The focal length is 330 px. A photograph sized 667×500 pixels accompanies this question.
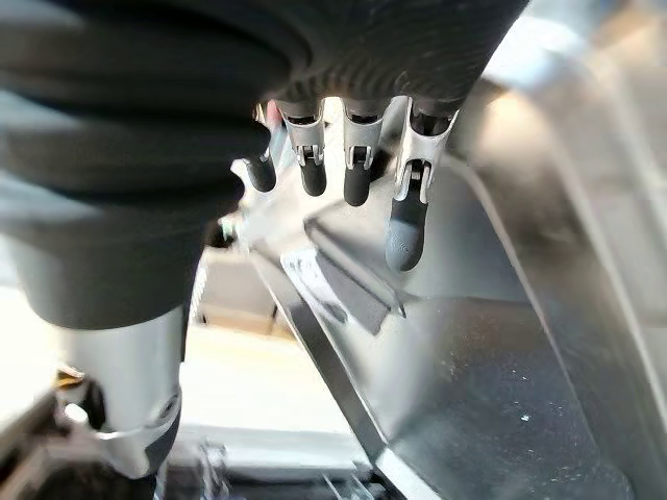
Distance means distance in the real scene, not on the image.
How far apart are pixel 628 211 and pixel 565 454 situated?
0.525 ft

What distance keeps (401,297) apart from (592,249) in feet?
0.418

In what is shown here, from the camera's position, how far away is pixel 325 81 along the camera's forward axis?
0.262 feet

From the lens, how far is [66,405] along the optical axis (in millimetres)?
74

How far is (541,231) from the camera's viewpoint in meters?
0.142

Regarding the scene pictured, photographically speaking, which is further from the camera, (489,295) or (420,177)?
(489,295)

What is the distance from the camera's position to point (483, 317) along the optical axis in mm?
194

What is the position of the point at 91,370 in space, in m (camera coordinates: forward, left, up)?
(0.072, 0.049, -0.023)

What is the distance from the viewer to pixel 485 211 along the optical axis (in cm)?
15.8

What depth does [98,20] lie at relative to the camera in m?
0.039

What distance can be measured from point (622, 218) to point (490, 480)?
0.263 metres

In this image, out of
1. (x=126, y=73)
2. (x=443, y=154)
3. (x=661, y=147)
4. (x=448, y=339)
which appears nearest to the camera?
(x=126, y=73)

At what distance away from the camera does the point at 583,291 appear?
141mm

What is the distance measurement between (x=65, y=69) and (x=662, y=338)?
0.191 m

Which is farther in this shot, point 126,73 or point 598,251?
point 598,251

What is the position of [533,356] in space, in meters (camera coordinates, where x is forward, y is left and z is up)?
(0.179, -0.116, -0.049)

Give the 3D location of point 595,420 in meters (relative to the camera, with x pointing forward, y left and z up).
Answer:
(0.167, -0.142, -0.079)

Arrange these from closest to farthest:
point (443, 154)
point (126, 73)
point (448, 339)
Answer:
point (126, 73)
point (443, 154)
point (448, 339)

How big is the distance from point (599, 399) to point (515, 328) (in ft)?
0.155

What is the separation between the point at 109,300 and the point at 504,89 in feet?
0.490

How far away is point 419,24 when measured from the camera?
62 millimetres

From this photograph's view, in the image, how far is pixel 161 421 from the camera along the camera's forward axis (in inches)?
3.64

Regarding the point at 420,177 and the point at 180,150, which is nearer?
the point at 180,150
